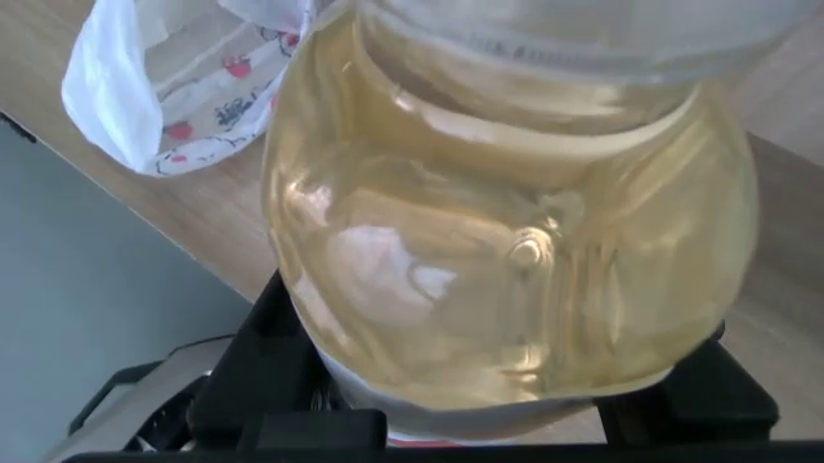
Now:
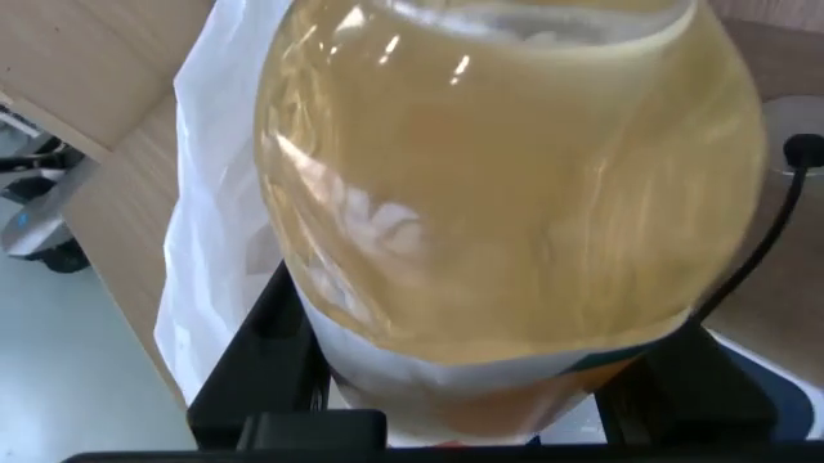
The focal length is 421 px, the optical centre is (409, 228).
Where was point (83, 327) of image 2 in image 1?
out of view
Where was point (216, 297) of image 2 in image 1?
[131, 50]
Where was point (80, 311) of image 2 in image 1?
out of view
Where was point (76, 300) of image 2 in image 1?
out of view
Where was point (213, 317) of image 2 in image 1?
[128, 60]
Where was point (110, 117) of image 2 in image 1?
out of view
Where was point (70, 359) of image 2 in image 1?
out of view
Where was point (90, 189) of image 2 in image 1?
out of view
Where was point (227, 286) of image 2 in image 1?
[137, 45]
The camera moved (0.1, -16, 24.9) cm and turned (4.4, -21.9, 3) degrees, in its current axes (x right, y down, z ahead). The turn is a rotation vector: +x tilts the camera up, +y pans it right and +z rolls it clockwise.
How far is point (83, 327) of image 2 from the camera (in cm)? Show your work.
Match in image 1: out of view, so can't triangulate
Estimated depth ≈ 143.4 cm
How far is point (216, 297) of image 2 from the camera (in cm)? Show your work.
Match in image 1: (131, 50)
Lens distortion: small
Without the rotation = (131, 50) rotated by (-4.4, 21.9, -3) degrees = (321, 119)
Shift in y = 119 - 297 = -178 px
Pixels from centre = 119 - 228 = -109 px
Depth = (focal length · move down - pixels from centre · move ahead) / shift = (421 · (-16) - (-109) · 24.9) / (-178) = (-6736 - (-2714.1)) / (-178) = -4021.9 / (-178) = 22.6 cm
